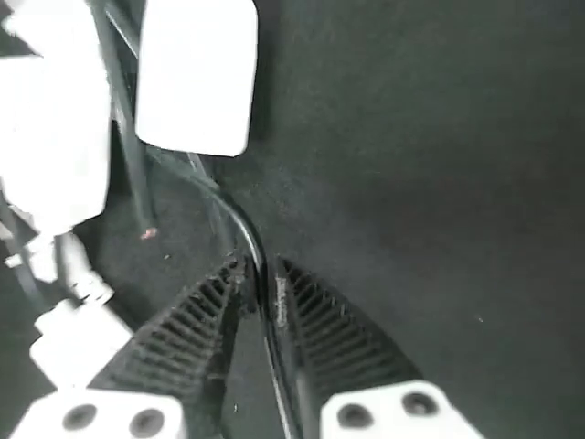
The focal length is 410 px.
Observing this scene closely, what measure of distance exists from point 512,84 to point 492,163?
1.05 inches

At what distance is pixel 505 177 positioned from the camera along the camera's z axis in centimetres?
14.8

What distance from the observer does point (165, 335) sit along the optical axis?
0.10 m

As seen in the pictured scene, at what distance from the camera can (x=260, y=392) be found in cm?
18.3

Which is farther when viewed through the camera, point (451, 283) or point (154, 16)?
point (451, 283)

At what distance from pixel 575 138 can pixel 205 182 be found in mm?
129

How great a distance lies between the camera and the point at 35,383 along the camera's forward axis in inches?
7.29

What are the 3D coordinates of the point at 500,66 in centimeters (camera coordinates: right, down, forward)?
(7.0, -4.8, 13.6)

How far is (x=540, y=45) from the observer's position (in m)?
0.13

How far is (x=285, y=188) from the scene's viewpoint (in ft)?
0.50

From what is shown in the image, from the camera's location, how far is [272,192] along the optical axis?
0.15 m

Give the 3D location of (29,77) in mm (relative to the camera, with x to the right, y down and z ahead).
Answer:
(-85, -45, 138)

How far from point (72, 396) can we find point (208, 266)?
87 millimetres

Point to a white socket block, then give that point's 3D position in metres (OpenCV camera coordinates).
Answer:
(196,73), at (-0.029, -0.045, 0.133)

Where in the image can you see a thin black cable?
[240, 225]

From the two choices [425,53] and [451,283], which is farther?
[451,283]

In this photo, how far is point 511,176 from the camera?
14.8cm

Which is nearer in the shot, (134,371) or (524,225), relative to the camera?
(134,371)
